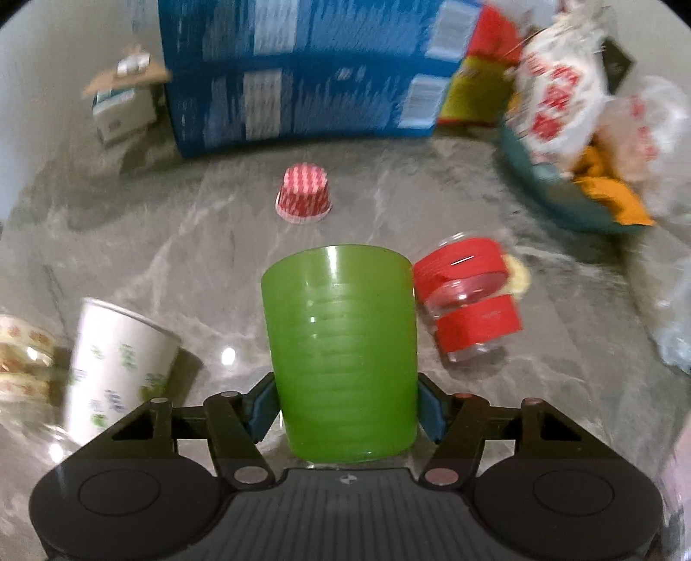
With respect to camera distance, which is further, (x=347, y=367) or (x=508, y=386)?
(x=508, y=386)

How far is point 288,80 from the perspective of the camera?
0.246m

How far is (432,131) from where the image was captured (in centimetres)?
35.3

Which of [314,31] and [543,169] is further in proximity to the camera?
[543,169]

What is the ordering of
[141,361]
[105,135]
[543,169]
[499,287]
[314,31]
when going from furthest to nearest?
1. [105,135]
2. [543,169]
3. [314,31]
4. [499,287]
5. [141,361]

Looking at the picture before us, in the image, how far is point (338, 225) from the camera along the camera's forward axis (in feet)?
0.864

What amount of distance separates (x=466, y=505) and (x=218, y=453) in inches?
2.20

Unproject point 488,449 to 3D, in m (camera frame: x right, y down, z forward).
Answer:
(0.097, 0.097, 0.188)

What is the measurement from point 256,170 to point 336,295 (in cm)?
23.3

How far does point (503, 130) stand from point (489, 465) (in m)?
0.335

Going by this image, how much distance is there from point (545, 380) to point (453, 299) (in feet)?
0.388

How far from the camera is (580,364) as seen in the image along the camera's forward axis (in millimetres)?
229

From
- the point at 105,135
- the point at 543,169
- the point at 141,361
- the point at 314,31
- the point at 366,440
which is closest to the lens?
the point at 366,440

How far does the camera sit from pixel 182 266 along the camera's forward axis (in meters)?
0.227

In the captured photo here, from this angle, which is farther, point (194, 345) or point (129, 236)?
point (129, 236)

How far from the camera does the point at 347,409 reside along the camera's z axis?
11.2 centimetres

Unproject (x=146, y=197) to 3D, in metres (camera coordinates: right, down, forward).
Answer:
(-0.194, -0.107, 0.257)

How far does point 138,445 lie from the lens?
0.205 ft

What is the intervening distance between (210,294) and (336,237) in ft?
0.359

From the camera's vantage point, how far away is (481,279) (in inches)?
7.08

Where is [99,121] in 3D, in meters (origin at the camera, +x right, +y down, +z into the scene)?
(-0.309, -0.234, 0.264)

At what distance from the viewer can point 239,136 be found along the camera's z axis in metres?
0.288

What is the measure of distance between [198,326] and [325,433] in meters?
0.136
